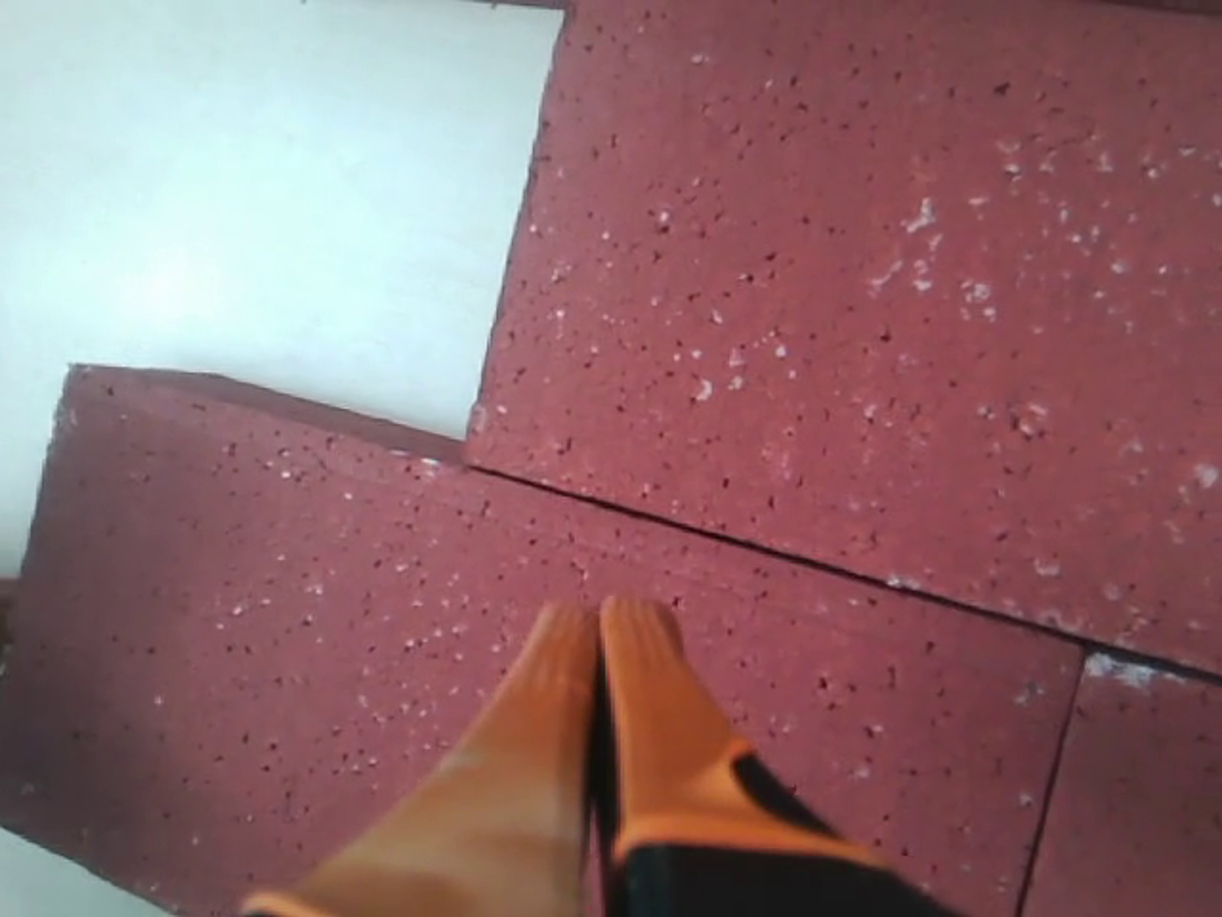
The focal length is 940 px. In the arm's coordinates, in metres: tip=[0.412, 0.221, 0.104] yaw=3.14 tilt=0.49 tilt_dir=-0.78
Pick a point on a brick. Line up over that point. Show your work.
Brick: pixel (277, 602)
Where the gripper would land: (725, 573)
Gap right in the picture: about -0.104 m
Gap up in the picture: about -0.013 m
Picture right, in the arm's axes = (cos(yaw), sin(yaw)) = (cos(3.14), sin(3.14)) = (-1.000, 0.002)
Picture up, in the arm's axes = (-sin(yaw), cos(yaw)) = (-0.002, -1.000)
Move = gap right * picture right + gap up * picture up = -0.104 * (-1.000, 0.002) + (-0.013) * (-0.002, -1.000) = (0.104, 0.013) m
Goal = tip + move = (0.412, 0.221) + (0.104, 0.013) = (0.516, 0.234) m
Length of the move = sqrt(0.104^2 + 0.013^2) = 0.105 m
Already lined up (within 0.02 m)? 0.105 >= 0.02, so no
